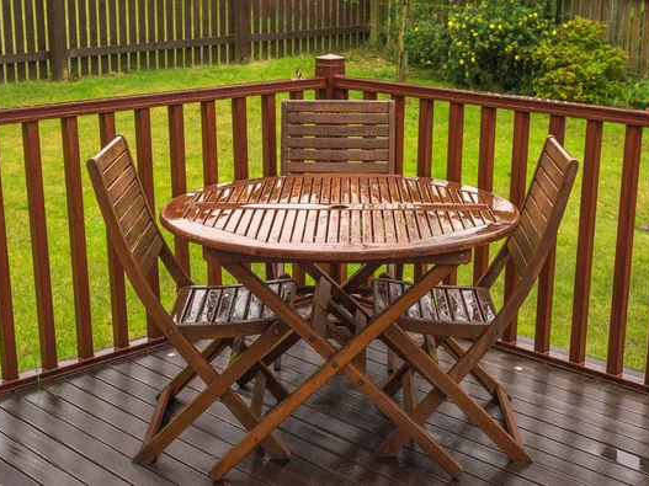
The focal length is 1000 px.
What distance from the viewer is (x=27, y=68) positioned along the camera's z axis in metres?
10.5

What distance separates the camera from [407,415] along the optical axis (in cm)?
351

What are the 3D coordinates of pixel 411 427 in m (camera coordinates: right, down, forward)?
(0.31, 0.65, 3.51)

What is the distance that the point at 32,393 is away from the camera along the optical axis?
4208mm

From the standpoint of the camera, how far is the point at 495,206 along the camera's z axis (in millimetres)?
3821

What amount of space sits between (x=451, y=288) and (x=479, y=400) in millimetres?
503

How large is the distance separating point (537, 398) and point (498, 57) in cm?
657

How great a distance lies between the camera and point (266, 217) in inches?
145

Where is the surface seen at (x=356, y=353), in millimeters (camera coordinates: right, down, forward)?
(112, 387, 3495)

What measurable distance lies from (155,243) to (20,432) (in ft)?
2.92

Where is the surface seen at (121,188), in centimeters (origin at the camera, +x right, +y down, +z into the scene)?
(-73, -19, 361)

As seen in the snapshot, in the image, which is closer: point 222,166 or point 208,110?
point 208,110

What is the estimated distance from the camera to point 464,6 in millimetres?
11453

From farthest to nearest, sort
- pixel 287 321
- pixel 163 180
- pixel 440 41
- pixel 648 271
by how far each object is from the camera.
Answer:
pixel 440 41, pixel 163 180, pixel 648 271, pixel 287 321

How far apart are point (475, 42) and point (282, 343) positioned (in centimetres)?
670

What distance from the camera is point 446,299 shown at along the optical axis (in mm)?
3864

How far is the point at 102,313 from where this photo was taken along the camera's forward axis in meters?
6.03

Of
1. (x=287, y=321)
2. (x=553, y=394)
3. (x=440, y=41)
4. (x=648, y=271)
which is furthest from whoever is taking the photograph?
(x=440, y=41)

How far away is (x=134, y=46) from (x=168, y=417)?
26.2ft

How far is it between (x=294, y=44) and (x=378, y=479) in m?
9.65

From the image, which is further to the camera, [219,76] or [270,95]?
[219,76]

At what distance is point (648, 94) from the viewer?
9.37 meters

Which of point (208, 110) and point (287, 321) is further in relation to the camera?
point (208, 110)
